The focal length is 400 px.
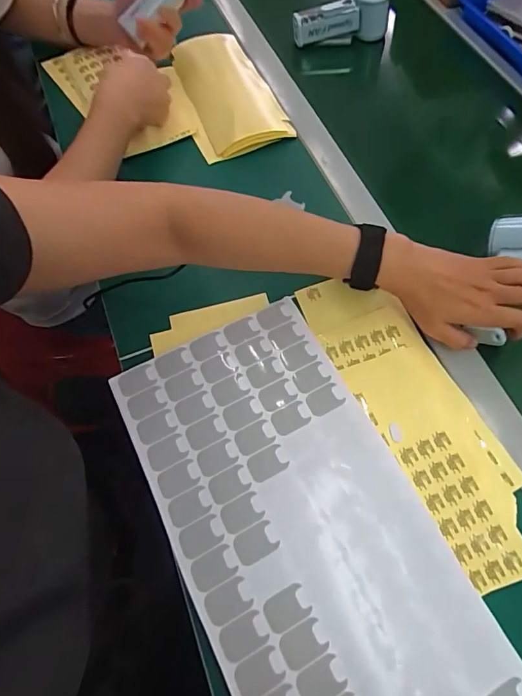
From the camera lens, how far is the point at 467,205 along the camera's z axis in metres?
1.166

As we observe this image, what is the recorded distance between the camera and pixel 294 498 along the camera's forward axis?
1.111 ft

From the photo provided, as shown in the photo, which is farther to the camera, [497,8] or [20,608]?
[497,8]

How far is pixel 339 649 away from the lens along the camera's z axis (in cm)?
29.0

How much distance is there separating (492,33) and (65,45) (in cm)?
65.0

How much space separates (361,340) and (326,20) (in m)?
0.529

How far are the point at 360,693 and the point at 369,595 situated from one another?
64mm

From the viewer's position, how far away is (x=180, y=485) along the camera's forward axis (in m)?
0.360

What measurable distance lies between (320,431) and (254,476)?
7.0cm

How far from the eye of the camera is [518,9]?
0.614m

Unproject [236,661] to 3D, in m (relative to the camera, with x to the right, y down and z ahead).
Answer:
(-0.015, 0.235, 0.297)

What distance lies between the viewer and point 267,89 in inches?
23.38

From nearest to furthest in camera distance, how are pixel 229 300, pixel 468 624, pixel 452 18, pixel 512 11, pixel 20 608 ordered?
pixel 20 608 → pixel 468 624 → pixel 229 300 → pixel 512 11 → pixel 452 18

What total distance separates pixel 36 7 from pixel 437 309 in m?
0.695

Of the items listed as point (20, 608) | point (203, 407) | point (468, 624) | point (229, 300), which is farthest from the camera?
point (229, 300)

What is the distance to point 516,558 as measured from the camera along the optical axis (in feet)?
0.988

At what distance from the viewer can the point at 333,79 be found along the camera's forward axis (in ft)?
2.314

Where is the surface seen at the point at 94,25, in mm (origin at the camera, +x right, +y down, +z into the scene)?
(-213, -428, 594)

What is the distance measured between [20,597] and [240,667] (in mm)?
161

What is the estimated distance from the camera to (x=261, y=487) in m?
0.346

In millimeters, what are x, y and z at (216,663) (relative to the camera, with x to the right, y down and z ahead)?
(-30, 236, 299)

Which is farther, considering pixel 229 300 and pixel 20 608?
pixel 229 300

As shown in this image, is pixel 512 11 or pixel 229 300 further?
pixel 512 11
